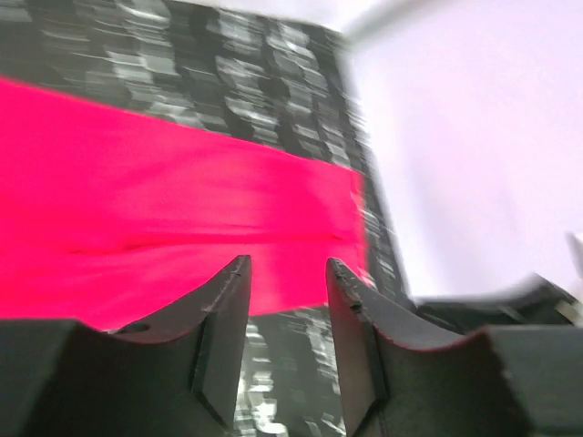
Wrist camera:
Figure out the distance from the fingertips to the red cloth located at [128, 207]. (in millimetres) 257 millimetres in a straight line.
